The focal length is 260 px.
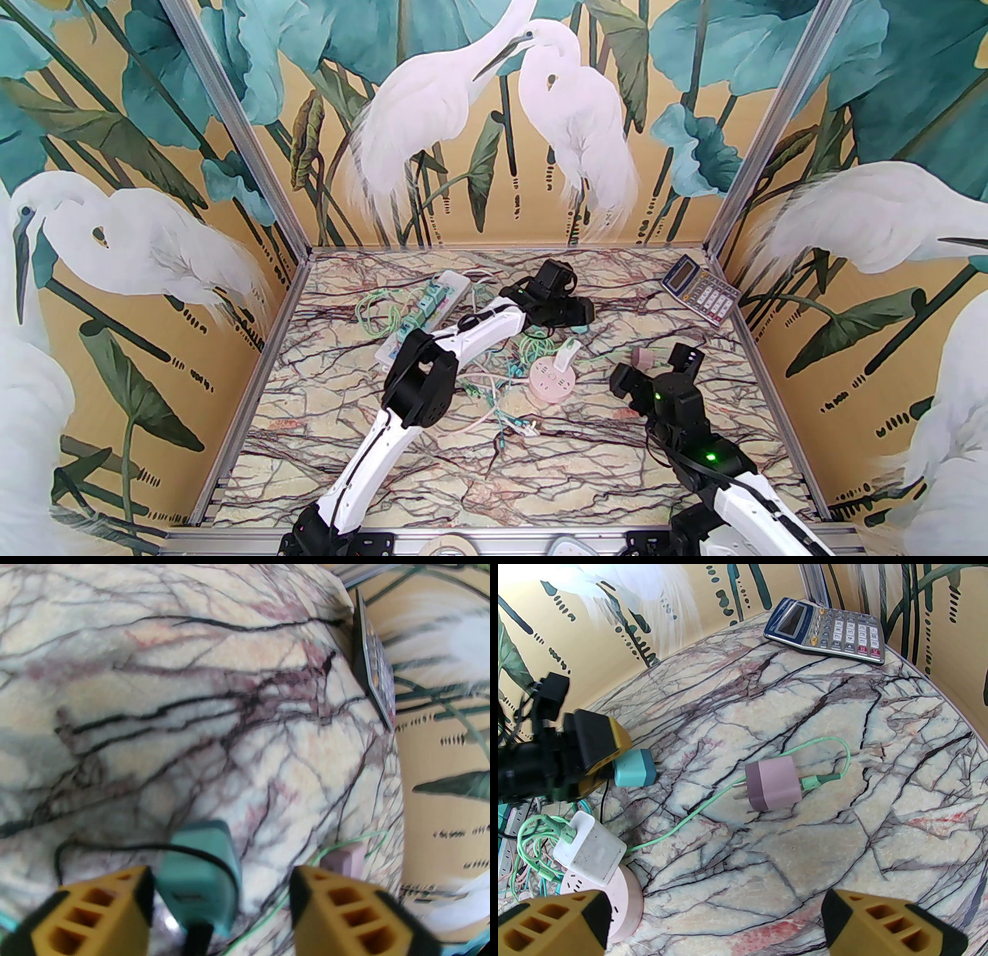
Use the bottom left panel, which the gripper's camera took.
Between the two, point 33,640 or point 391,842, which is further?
point 391,842

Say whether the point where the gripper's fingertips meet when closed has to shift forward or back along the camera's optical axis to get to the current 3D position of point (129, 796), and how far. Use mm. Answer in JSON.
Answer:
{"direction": "forward", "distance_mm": 31}

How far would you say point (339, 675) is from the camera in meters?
0.252

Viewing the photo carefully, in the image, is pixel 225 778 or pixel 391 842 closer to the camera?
pixel 225 778

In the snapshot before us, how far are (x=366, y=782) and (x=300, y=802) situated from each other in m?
0.130

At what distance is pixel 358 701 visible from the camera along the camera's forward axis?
27.2cm

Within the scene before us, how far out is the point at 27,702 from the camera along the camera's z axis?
0.095 m

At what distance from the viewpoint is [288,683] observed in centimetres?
19.8

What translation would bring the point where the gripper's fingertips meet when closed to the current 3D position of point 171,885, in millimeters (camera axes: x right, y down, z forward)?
(-16, 8, 0)

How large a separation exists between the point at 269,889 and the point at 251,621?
20.6 centimetres

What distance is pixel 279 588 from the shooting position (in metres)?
0.215

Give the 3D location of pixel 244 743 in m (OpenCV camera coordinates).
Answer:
(0.013, -0.006, 0.166)

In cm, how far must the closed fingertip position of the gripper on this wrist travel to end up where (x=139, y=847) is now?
4.9

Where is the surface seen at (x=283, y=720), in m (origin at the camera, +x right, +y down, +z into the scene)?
(0.045, -0.025, 0.190)

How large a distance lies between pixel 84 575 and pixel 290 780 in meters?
0.208

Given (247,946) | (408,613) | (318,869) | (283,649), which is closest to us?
(318,869)

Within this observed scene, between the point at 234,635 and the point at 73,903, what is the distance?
18.3 centimetres

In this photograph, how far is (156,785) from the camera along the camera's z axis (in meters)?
0.131

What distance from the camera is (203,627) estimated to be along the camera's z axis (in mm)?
158

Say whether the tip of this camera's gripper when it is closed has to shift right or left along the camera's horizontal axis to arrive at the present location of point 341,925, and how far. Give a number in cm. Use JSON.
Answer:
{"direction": "right", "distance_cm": 3.6}

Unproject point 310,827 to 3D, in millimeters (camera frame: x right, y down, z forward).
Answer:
(72, 62, 197)

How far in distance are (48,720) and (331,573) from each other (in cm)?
44.1

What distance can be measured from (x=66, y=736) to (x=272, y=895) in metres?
0.173

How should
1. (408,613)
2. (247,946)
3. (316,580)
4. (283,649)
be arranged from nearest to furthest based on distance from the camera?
(247,946) → (283,649) → (316,580) → (408,613)

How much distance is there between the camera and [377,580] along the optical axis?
1.052 feet

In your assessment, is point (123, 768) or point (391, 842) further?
point (391, 842)

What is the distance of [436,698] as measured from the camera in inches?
12.31
